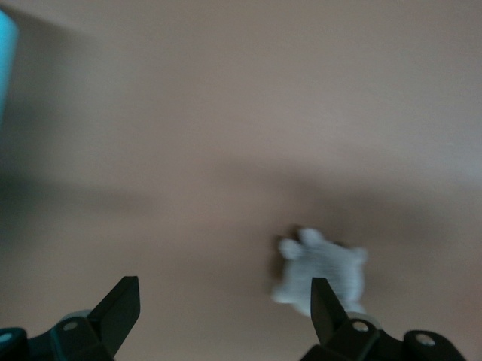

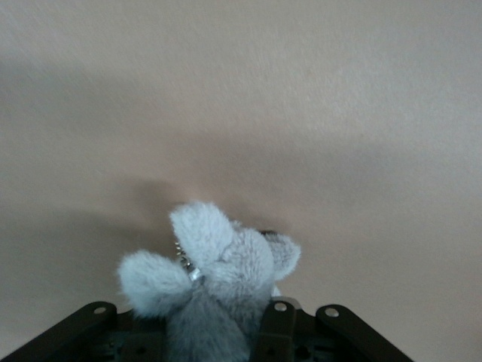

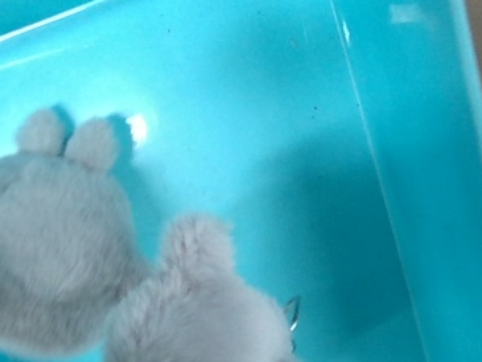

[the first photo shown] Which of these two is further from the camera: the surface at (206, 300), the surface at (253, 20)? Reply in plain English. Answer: The surface at (206, 300) is farther.
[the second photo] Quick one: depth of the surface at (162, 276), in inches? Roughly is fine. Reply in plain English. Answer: Approximately 4 inches.
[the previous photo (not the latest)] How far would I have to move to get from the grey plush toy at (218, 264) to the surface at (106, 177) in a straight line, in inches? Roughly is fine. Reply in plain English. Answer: 3 inches or so.
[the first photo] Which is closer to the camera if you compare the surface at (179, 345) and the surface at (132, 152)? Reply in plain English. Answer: That's the surface at (132, 152).
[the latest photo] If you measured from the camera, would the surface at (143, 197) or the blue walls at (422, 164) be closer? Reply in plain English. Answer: That would be the blue walls at (422, 164).
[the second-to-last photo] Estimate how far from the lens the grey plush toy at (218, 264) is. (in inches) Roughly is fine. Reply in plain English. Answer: Estimated at 5 inches.
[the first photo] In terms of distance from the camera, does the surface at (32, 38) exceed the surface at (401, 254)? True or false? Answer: False
